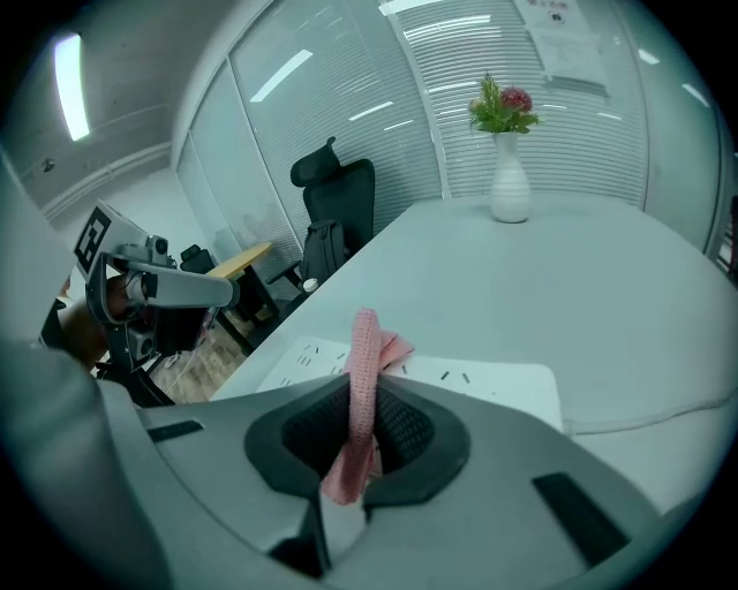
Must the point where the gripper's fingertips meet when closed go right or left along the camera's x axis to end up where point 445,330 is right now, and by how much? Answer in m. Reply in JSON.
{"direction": "right", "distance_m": 0.091}

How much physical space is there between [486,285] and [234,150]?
6.380 feet

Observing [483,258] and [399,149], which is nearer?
[483,258]

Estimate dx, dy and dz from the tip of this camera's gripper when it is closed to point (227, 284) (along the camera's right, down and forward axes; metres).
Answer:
(-0.116, -0.058, 0.025)

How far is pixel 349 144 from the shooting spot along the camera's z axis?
76.7cm

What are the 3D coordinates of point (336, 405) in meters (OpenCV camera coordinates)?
(-0.016, 0.064, 0.085)

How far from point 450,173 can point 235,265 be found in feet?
4.56

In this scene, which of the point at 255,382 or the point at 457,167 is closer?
the point at 255,382

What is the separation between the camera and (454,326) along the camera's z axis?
168 mm

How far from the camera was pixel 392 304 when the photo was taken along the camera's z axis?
229 millimetres

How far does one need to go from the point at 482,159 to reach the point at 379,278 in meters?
0.77

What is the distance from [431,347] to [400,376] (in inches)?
2.21

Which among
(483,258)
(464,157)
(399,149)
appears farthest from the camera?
(399,149)

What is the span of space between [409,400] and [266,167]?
1568 millimetres

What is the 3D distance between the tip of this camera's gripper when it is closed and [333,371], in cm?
3.9

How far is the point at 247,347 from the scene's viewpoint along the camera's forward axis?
4.336 ft

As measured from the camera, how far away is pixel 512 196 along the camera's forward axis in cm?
28.8

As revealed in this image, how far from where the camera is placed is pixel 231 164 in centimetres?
114.8

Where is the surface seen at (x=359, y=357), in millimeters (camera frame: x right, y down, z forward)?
(-3, 37, 91)

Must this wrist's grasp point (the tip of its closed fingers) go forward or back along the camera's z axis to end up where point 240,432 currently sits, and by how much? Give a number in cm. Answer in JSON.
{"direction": "back", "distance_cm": 6.5}

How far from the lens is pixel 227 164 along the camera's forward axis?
1.16 metres

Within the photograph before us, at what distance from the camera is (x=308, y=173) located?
790 mm

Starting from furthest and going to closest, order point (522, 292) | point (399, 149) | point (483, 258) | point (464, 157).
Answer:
point (399, 149) → point (464, 157) → point (483, 258) → point (522, 292)

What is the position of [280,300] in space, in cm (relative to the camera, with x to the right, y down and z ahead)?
(-109.8, 14.1, 213.1)

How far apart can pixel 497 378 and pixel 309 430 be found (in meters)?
0.12

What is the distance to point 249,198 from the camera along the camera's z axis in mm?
1318

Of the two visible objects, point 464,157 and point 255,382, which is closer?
point 255,382
